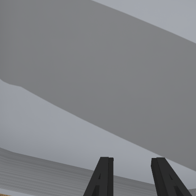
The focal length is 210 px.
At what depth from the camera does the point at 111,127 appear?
0.789 feet

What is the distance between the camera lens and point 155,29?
195mm

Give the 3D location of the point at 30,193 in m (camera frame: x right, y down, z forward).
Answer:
(-0.067, 0.096, 0.219)

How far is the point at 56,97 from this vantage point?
0.761ft

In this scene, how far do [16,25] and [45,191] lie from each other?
0.168 meters

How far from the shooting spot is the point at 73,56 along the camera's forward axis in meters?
0.213

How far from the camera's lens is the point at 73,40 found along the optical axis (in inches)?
8.12

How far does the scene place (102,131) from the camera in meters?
0.244

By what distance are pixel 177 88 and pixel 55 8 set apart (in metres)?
0.143

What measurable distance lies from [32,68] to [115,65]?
0.277 ft

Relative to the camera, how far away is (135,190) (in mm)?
252

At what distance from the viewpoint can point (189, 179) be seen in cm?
26.1

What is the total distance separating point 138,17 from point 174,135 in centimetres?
13.6

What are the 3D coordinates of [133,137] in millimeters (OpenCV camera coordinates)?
(41, 45, 243)

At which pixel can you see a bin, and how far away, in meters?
(115, 91), 0.223 meters
